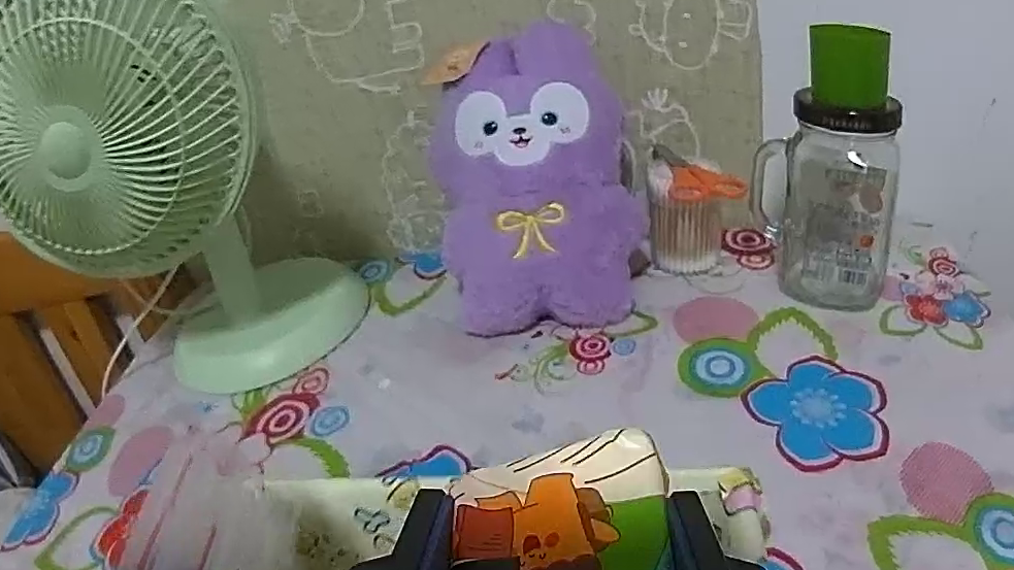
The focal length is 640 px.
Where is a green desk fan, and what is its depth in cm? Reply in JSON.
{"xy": [106, 87], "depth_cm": 25.3}
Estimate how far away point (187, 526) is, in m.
0.134
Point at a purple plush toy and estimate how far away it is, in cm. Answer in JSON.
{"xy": [542, 235], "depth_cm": 39.6}
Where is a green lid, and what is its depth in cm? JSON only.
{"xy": [846, 54], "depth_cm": 31.8}
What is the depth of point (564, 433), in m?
0.347
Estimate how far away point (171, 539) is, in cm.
12.8
